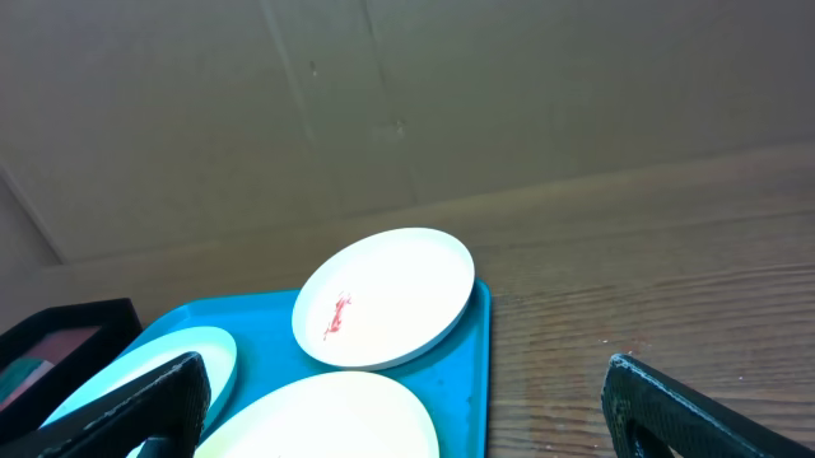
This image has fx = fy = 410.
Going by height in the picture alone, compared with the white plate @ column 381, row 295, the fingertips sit lower.
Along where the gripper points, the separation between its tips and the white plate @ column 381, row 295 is 29.1 cm.
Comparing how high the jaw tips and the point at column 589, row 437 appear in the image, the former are higher.
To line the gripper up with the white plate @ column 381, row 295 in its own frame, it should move 2.5 cm to the left and 17.3 cm down.
